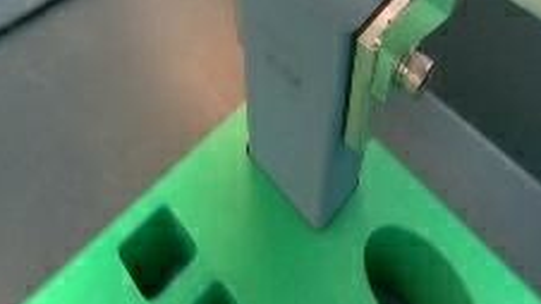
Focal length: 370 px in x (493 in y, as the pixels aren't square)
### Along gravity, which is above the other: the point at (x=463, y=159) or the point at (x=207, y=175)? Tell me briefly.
The one that's higher is the point at (x=207, y=175).

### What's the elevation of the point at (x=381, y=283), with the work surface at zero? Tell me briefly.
The point at (x=381, y=283) is 0.0 centimeters above the work surface.

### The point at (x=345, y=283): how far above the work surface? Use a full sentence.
Measured up from the work surface, the point at (x=345, y=283) is at 4.9 centimeters.

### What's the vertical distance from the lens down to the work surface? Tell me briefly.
The lens's height over the work surface is 20.5 centimeters.

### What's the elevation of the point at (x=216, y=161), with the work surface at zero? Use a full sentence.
Measured up from the work surface, the point at (x=216, y=161) is at 4.9 centimeters.

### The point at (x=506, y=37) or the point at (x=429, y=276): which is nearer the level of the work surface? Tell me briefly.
The one that's lower is the point at (x=429, y=276).

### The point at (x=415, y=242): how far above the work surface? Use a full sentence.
Relative to the work surface, the height of the point at (x=415, y=242) is 4.3 centimeters.

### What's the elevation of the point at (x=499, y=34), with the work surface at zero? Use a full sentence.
Measured up from the work surface, the point at (x=499, y=34) is at 5.2 centimeters.

